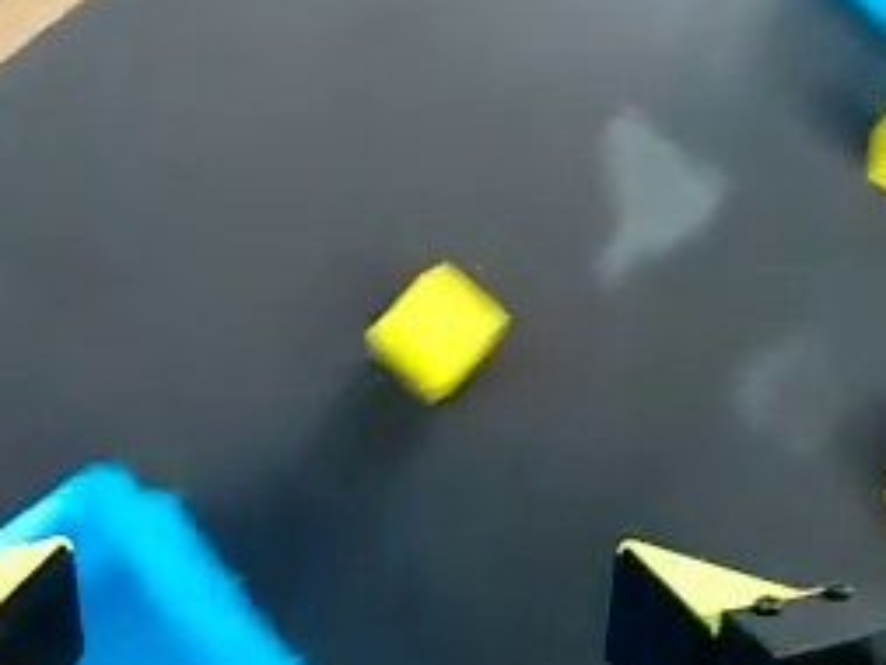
depth reading for the yellow cube located at 443,323:
24.1 centimetres
the yellow cube located at 443,323 breadth:
4.0 centimetres
